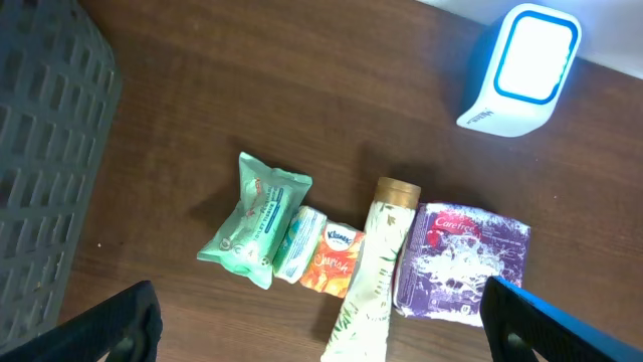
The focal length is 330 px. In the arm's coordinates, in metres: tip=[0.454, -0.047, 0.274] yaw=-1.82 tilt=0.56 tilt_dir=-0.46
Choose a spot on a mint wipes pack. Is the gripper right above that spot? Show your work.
Mint wipes pack: at (242, 247)
Going straight down, the gripper lands at: (290, 236)
Gap right in the image ≈ -0.047 m
Gap up in the image ≈ -0.010 m
Image right, in the arm's axes = (cos(yaw), sin(yaw)) = (cos(-1.82), sin(-1.82)) = (-0.247, -0.969)
Image up, in the arm's axes = (-sin(yaw), cos(yaw)) = (0.969, -0.247)
Move = gap right × image right + gap up × image up = -0.047 × (-0.247, -0.969) + (-0.010) × (0.969, -0.247) = (0.002, 0.048) m
New position = tip + move = (0.454, -0.047) + (0.002, 0.048) = (0.456, 0.001) m
Length of the move = √(0.002² + 0.048²) = 0.048 m
Lined up (within 0.02 m)? 0.048 ≥ 0.02, so no
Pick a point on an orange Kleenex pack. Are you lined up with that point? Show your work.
Orange Kleenex pack: at (329, 272)
Going straight down, the gripper lands at: (290, 236)
Gap right in the image ≈ 0.042 m
Gap up in the image ≈ -0.038 m
Image right, in the arm's axes = (cos(yaw), sin(yaw)) = (cos(-1.82), sin(-1.82)) = (-0.247, -0.969)
Image up, in the arm's axes = (-sin(yaw), cos(yaw)) = (0.969, -0.247)
Move = gap right × image right + gap up × image up = 0.042 × (-0.247, -0.969) + (-0.038) × (0.969, -0.247) = (-0.047, -0.031) m
New position = tip + move = (0.454, -0.047) + (-0.047, -0.031) = (0.407, -0.078) m
Length of the move = √((-0.047)² + (-0.031)²) = 0.056 m
Lined up (within 0.02 m)? 0.056 ≥ 0.02, so no
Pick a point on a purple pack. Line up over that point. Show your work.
Purple pack: at (465, 246)
Going straight down, the gripper lands at: (290, 236)
Gap right in the image ≈ 0.178 m
Gap up in the image ≈ -0.009 m
Image right, in the arm's axes = (cos(yaw), sin(yaw)) = (cos(-1.82), sin(-1.82)) = (-0.247, -0.969)
Image up, in the arm's axes = (-sin(yaw), cos(yaw)) = (0.969, -0.247)
Move = gap right × image right + gap up × image up = 0.178 × (-0.247, -0.969) + (-0.009) × (0.969, -0.247) = (-0.053, -0.170) m
New position = tip + move = (0.454, -0.047) + (-0.053, -0.170) = (0.401, -0.217) m
Length of the move = √((-0.053)² + (-0.170)²) = 0.178 m
Lined up to begin with (within 0.02 m)? 0.178 ≥ 0.02, so no
